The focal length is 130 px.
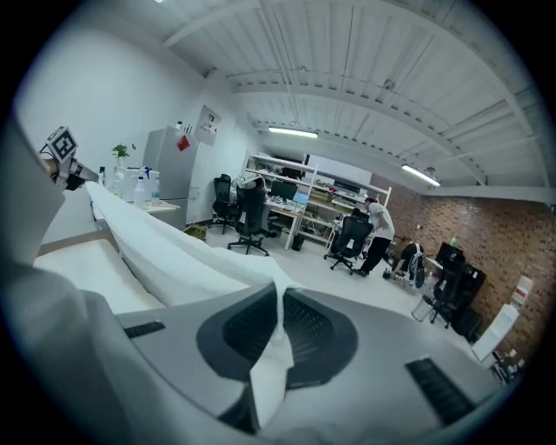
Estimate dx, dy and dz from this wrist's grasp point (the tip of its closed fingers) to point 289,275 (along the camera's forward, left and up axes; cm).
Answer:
(159.4, -13.8, -68.6)

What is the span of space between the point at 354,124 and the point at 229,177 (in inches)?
109.21

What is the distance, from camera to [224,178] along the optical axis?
2.405 meters

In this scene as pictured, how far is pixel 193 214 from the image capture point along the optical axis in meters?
2.070

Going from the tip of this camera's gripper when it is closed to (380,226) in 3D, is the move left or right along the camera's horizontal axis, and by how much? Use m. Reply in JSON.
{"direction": "right", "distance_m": 1.721}

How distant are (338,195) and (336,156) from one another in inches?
46.51

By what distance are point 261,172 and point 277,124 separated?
1.395 meters

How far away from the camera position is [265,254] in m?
2.048

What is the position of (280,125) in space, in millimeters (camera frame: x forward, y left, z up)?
(3018, -2, 2568)

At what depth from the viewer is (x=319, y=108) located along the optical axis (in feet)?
6.322

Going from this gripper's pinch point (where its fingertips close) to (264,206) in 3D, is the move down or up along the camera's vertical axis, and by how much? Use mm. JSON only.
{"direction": "up", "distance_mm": 255}

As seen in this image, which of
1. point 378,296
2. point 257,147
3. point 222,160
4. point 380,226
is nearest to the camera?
point 378,296

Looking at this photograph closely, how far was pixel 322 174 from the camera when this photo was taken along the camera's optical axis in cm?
307.3

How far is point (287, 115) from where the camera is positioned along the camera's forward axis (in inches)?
96.99

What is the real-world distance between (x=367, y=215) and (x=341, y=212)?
930 millimetres

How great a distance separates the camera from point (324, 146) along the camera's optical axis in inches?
124.25

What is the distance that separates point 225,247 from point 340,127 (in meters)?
3.289

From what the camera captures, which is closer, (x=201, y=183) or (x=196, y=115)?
(x=196, y=115)

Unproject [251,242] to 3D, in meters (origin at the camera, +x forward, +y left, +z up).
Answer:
(2.032, 0.455, -0.336)

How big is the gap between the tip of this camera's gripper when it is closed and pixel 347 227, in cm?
222.6

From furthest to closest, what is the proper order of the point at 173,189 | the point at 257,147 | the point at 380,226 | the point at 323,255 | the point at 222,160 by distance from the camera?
the point at 257,147, the point at 323,255, the point at 222,160, the point at 380,226, the point at 173,189

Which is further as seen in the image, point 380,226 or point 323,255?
point 323,255

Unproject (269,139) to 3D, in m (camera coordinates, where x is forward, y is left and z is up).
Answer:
(3.553, 0.313, 2.490)

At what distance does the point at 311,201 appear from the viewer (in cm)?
297.7

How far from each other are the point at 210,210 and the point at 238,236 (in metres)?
0.816

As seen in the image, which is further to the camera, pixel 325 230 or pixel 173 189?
pixel 325 230

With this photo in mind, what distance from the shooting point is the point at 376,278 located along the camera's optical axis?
6.954ft
